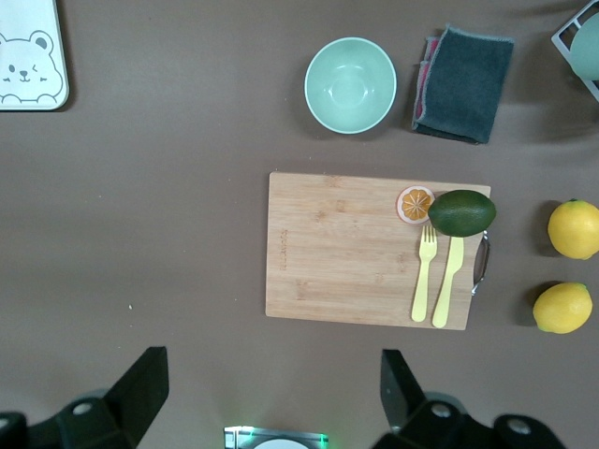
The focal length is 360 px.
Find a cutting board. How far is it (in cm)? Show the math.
Pixel: (346, 248)
Edges: (370, 323), (380, 179)
Apparent size = sqrt((380 - 370)^2 + (323 - 179)^2) = 144 px
Actual size: about 23.7 cm
Distance = focal length * actual size / apparent size = 360 * 23.7 / 144 = 59.2 cm
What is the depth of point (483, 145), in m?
0.530
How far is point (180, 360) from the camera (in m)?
0.649
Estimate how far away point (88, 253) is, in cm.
61.0
